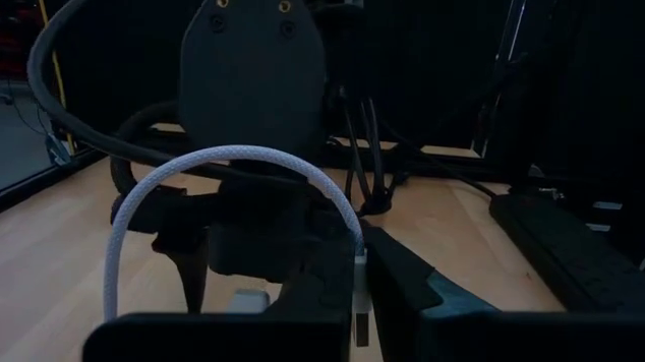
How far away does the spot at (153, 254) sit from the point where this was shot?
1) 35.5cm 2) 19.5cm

1

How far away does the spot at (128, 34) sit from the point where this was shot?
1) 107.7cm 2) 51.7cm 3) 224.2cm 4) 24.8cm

1

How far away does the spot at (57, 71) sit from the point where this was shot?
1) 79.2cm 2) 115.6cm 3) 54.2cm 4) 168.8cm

2

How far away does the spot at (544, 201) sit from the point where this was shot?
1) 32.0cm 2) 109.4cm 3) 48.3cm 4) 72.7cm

3

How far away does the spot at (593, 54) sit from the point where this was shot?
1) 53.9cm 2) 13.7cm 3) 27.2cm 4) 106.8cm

1

